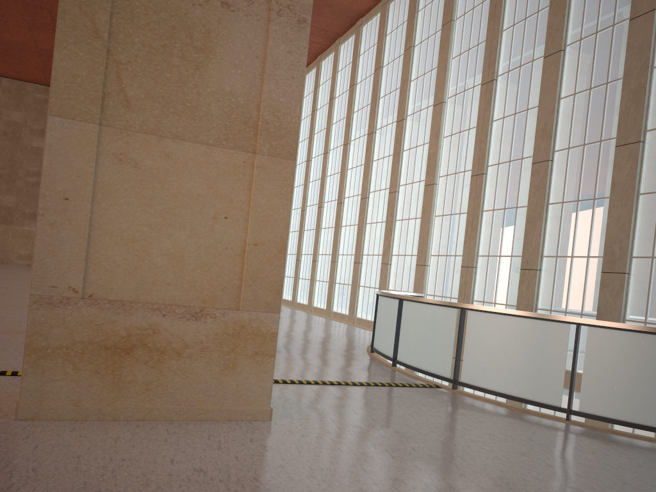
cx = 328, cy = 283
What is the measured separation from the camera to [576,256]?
16752mm

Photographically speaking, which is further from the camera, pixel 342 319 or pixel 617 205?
pixel 342 319

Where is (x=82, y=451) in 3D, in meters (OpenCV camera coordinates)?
(-2.48, 1.70, 5.73)

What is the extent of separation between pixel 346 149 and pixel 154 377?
28.2m

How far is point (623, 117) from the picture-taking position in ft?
51.0

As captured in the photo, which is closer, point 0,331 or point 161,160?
point 161,160

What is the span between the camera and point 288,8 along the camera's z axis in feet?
24.6

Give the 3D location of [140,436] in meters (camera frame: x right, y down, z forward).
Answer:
(-2.11, 1.73, 6.39)

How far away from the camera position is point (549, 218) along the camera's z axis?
707 inches

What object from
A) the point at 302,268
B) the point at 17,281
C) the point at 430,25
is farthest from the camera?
the point at 302,268

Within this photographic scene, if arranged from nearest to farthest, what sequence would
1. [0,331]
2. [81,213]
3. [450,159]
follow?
1. [81,213]
2. [0,331]
3. [450,159]

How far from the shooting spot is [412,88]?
27028 millimetres

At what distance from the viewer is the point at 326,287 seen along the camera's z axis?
34.7 metres

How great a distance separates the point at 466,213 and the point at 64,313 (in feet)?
58.5

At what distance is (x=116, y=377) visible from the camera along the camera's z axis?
6.92m

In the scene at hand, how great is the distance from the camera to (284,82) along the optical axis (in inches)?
296

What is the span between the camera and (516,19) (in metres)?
20.4

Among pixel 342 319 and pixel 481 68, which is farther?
pixel 342 319

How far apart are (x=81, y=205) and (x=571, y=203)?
14.8 meters

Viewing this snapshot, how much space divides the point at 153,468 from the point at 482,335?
7269 mm

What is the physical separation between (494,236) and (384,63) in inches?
564

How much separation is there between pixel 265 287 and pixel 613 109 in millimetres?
13300

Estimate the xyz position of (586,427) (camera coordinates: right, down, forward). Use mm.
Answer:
(4244, 2371, 9307)
